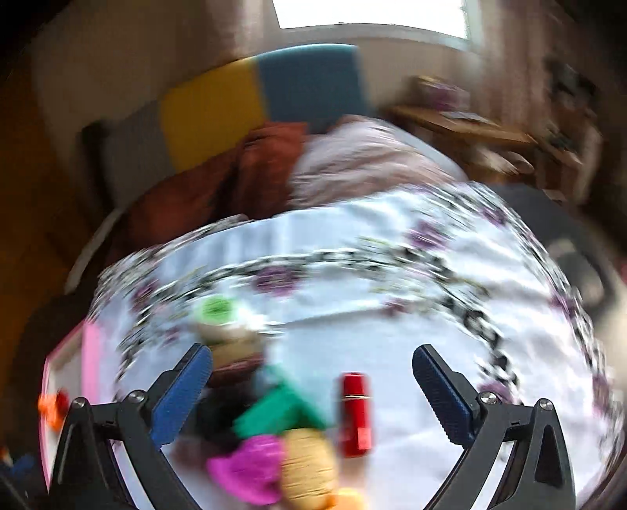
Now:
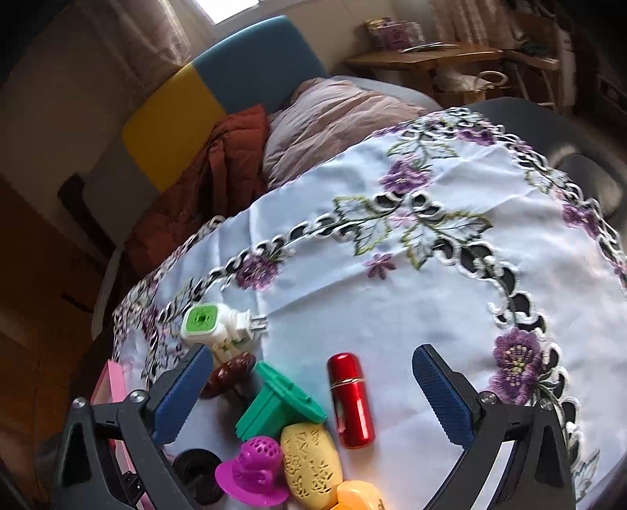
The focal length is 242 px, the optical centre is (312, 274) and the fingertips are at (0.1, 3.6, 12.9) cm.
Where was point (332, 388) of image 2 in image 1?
[342, 400]
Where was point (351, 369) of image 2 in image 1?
[362, 387]
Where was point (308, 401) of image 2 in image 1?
[317, 408]
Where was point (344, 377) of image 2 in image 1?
[354, 392]
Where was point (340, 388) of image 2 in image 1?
[350, 402]
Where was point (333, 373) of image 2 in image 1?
[344, 388]
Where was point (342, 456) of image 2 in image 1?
[337, 464]
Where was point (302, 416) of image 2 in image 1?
[307, 422]
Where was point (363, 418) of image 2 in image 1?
[367, 431]
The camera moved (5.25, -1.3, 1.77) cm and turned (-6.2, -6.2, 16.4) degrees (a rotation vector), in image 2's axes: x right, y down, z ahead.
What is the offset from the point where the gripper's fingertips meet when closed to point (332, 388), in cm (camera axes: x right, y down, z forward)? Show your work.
In image 1: (342, 400)
Lens distortion: too large to triangulate
Depth ≈ 15.8 cm
Right of the camera ≈ 1.4 cm
Down from the camera ≈ 8.1 cm
From the fingertips = (right, down, depth) - fingertips = (1.4, 8.1, 15.8) - (0.1, 3.6, 12.9) = (1.3, 4.5, 2.9) cm
Is that point where the fingertips would close? no
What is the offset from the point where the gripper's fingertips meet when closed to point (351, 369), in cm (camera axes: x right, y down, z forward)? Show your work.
In image 1: (362, 387)
Lens distortion: too large to triangulate
Depth ≈ 16.0 cm
Right of the camera ≈ 2.8 cm
Down from the camera ≈ 6.7 cm
From the fingertips = (right, down, depth) - fingertips = (2.8, 6.7, 16.0) - (0.1, 3.6, 12.9) = (2.7, 3.1, 3.1) cm
Is that point where the fingertips would close? no
